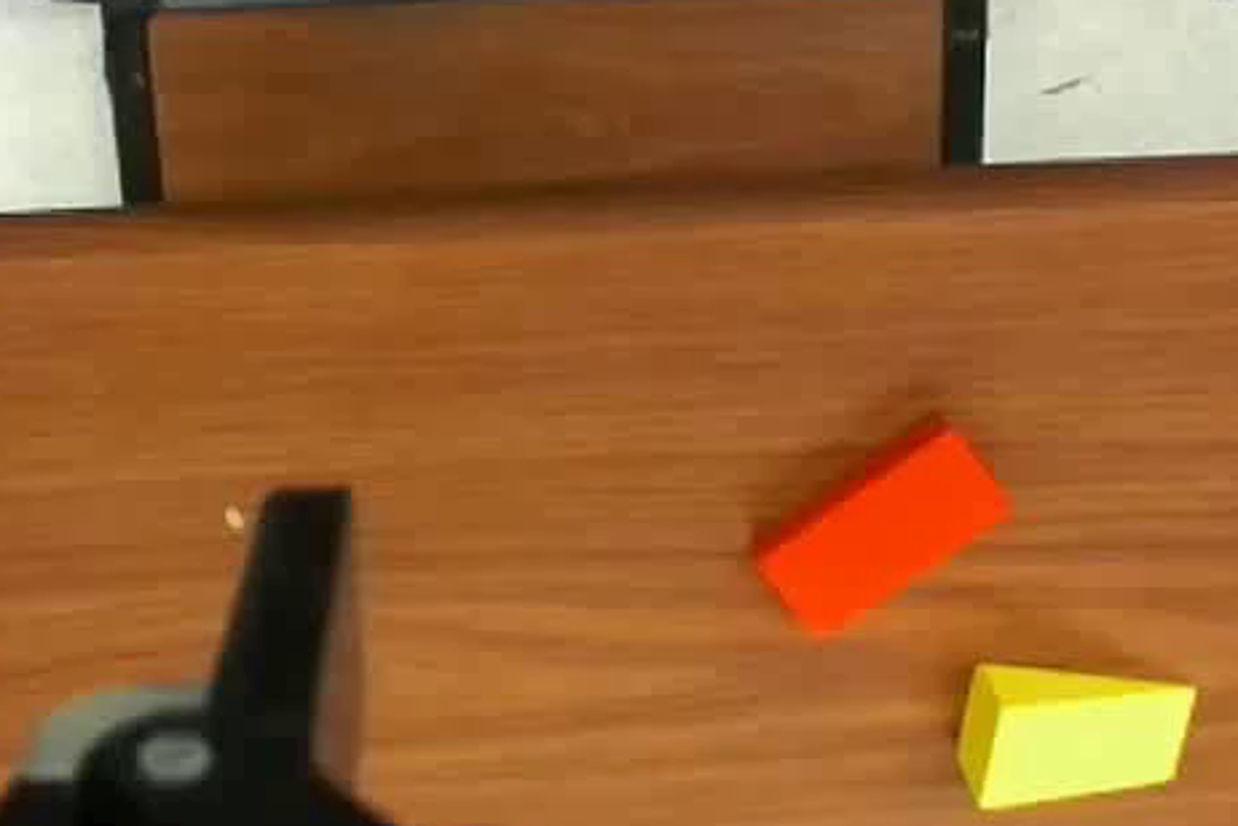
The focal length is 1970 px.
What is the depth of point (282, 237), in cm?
48.7
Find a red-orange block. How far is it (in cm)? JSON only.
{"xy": [917, 500], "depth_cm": 49.8}
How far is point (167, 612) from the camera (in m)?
0.517
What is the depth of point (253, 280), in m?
0.487
